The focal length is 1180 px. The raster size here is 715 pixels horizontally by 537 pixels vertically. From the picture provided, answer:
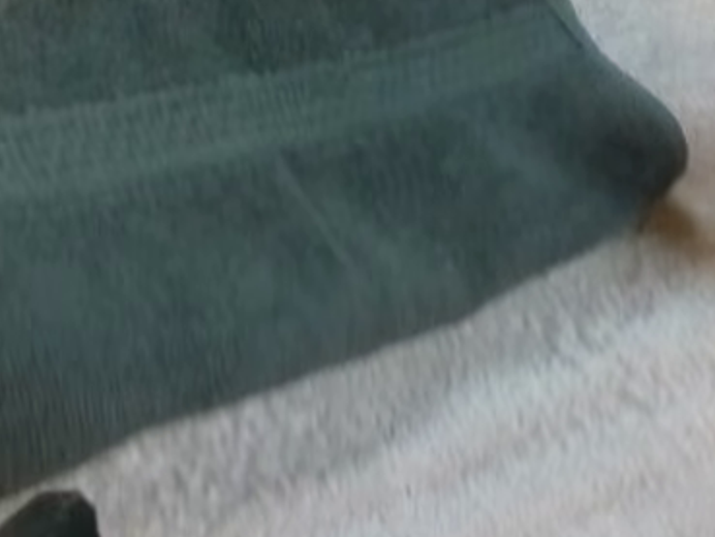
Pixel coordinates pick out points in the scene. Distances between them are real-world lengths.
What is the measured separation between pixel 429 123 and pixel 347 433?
0.108m

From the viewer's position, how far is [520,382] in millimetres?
380

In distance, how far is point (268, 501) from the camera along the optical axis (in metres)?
0.317

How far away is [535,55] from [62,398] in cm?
21.6

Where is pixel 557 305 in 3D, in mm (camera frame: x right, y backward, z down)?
(67, -397, 12)

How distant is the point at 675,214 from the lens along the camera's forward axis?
44.6 cm

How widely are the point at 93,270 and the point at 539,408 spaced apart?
0.510 ft

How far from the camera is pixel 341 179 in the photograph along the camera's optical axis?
35.6 centimetres

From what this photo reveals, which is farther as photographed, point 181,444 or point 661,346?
point 661,346

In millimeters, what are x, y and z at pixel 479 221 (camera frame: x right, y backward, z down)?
(40, -384, -15)

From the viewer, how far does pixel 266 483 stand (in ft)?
1.043

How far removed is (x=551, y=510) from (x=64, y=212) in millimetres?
179

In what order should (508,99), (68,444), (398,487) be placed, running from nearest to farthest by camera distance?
1. (68,444)
2. (398,487)
3. (508,99)

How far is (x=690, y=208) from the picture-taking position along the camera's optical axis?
0.452 metres

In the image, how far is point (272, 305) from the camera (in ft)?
1.086

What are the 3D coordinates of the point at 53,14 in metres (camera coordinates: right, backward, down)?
(-0.080, -0.314, -0.067)

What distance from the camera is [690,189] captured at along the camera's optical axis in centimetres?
45.5

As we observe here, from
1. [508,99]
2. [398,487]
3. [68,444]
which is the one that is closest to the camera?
[68,444]

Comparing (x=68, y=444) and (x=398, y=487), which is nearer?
(x=68, y=444)

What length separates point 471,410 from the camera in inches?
14.39

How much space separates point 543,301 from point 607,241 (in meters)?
0.043

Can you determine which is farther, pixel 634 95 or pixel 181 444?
pixel 634 95

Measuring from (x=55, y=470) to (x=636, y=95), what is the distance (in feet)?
0.875
